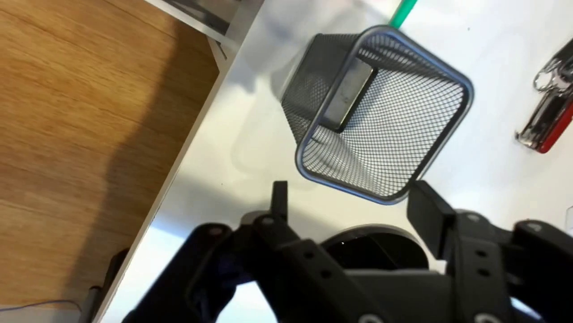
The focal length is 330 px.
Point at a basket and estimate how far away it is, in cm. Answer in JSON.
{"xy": [377, 99], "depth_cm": 30.0}
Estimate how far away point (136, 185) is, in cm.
108.9
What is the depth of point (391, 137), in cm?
26.6
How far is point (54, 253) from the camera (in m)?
1.134
